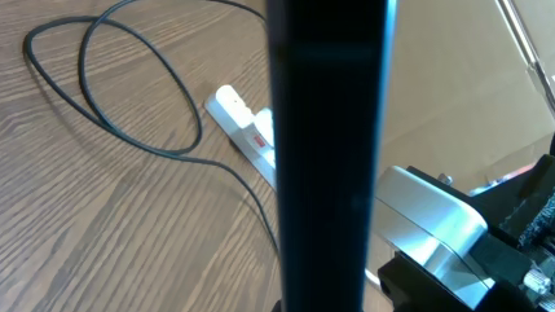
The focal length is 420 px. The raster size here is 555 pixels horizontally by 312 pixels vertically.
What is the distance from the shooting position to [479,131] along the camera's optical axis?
0.924 m

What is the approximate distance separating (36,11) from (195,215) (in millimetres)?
246

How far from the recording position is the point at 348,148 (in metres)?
0.045

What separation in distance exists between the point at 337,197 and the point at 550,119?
3.396 feet

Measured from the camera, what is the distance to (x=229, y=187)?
1.738 ft

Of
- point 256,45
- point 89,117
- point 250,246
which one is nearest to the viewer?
point 89,117

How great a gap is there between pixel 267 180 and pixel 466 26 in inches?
21.75

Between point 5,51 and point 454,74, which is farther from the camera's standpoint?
point 454,74

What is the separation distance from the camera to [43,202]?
33.3cm

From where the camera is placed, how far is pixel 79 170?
373mm

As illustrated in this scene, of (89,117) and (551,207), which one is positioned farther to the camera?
(89,117)

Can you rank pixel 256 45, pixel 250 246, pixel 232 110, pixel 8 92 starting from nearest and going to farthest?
pixel 8 92, pixel 250 246, pixel 232 110, pixel 256 45

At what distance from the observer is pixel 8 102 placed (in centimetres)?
35.3

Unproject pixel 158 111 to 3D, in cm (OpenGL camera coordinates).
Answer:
(-13.2, 4.9, -49.3)

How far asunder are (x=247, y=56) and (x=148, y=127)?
0.347m

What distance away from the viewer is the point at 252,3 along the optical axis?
895mm

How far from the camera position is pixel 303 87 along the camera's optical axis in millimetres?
42

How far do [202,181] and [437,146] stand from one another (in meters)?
0.658

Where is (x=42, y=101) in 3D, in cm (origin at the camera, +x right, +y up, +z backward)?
(-19.7, 4.5, -37.8)

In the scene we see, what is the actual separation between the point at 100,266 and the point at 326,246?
33.3cm

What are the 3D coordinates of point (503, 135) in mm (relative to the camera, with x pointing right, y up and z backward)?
(521, 48, -917)

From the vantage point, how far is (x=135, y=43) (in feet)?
1.718

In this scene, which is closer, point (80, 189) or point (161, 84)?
point (80, 189)
